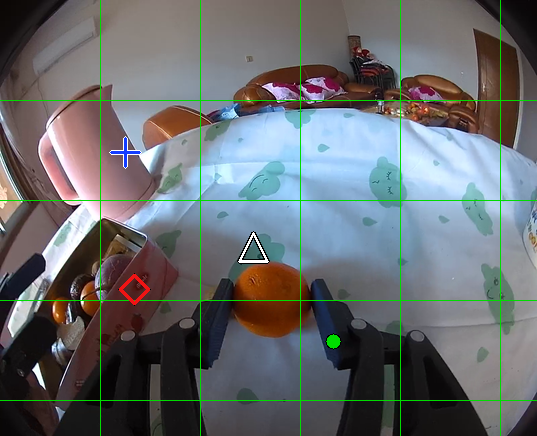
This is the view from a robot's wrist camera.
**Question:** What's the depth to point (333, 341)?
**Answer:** 71 mm

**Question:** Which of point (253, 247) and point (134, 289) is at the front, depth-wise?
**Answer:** Point (134, 289)

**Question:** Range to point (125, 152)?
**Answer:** 248 mm

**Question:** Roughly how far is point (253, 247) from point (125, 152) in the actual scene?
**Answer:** 267 mm

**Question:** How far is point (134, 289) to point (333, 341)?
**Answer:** 145 mm

